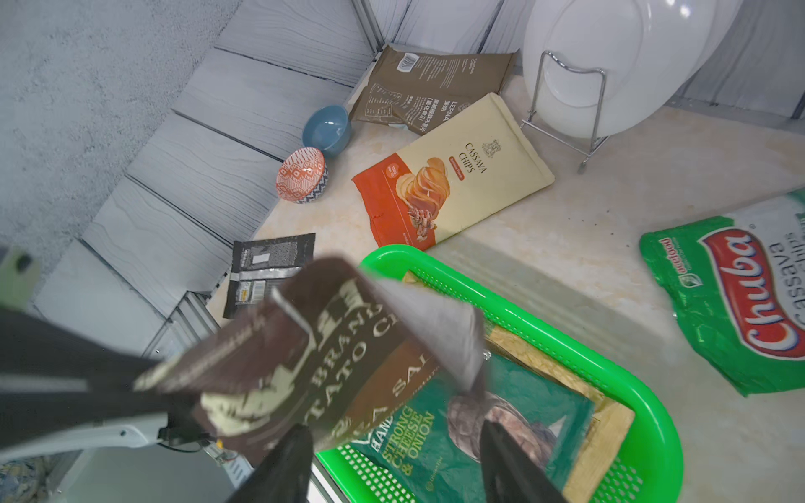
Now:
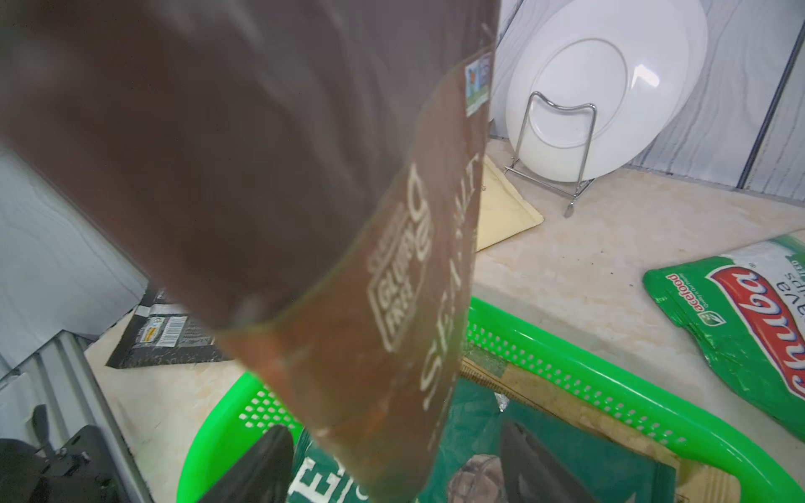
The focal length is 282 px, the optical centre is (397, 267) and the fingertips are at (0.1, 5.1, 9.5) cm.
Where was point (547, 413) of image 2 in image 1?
[519, 363]
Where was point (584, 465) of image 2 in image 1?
[536, 398]
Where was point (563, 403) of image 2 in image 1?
[531, 355]
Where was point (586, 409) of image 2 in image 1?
[546, 360]
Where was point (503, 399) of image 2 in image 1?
[488, 352]
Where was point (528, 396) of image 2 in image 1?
[508, 349]
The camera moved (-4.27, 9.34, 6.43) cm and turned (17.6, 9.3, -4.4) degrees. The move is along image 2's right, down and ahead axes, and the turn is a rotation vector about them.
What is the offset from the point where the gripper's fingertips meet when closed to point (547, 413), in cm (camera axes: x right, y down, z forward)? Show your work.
Match in image 1: (519, 363)
Lens distortion: small
With the camera's turn undone = (519, 363) rotated by (-17.6, -9.3, 4.4) degrees = (472, 474)
Parallax in x = 472 − 547 = -75 px
Pixels from centre = 472 − 397 = 75 px
Depth = (focal length × move right − pixels from centre × move ahead) ÷ parallax = (282 × (-4.27) − 75 × 6.43) ÷ (-75) = (-1204.14 − 482.25) ÷ (-75) = -1686.39 ÷ (-75) = 22.5 cm
Right of the camera ≈ 12.1 cm
Down from the camera ≈ 10.8 cm
Offset = (right, down, depth) − fingertips = (12.1, 10.8, 22.5) − (0.1, 5.1, 9.5) = (12.0, 5.7, 13.0) cm
Is that point where the fingertips would close? no
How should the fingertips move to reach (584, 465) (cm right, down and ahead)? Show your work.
Match in image 1: (536, 398)
Lens distortion: small
With the camera's turn undone = (536, 398) rotated by (-17.6, -9.3, 4.4) degrees = (491, 521)
Parallax in x = 491 − 584 = -93 px
Pixels from centre = 491 − 397 = 94 px
Depth = (focal length × move right − pixels from centre × move ahead) ÷ parallax = (282 × (-4.27) − 94 × 6.43) ÷ (-93) = (-1204.14 − 604.42) ÷ (-93) = -1808.56 ÷ (-93) = 19.4 cm
Right of the camera ≈ 13.0 cm
Down from the camera ≈ 12.7 cm
Offset = (right, down, depth) − fingertips = (13.0, 12.7, 19.4) − (0.1, 5.1, 9.5) = (12.9, 7.6, 9.9) cm
Is that point where the fingertips would close? no
